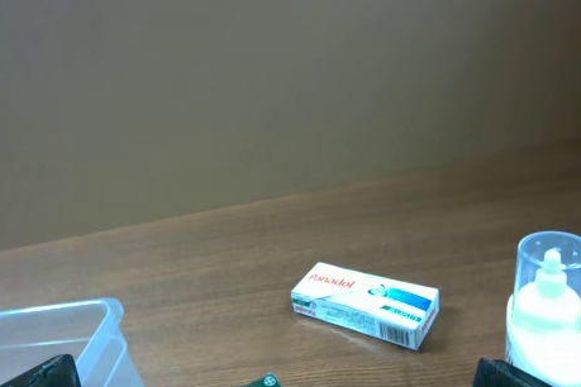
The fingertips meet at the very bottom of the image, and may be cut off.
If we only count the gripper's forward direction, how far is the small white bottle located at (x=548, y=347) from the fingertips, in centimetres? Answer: Approximately 7.2 cm
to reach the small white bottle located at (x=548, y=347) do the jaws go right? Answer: Yes
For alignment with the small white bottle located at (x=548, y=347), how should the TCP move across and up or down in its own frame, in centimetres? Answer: Right: 11.6 cm, down: 5.4 cm
